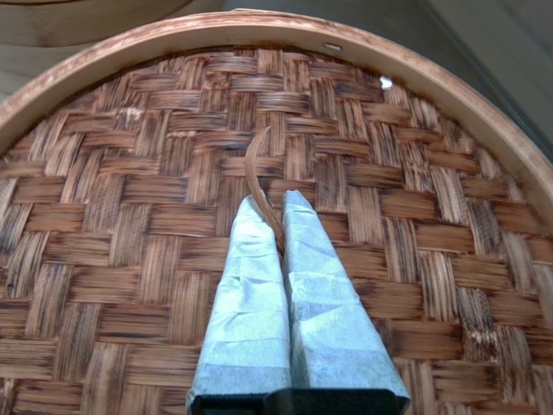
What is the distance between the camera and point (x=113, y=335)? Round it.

0.13 m

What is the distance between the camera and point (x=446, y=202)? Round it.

0.16 m

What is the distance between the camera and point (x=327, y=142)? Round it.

0.16 m

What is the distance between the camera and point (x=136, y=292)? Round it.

0.13 m

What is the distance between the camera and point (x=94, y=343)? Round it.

0.12 m

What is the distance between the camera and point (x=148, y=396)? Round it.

0.12 m

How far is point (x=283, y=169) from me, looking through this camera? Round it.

0.16 m

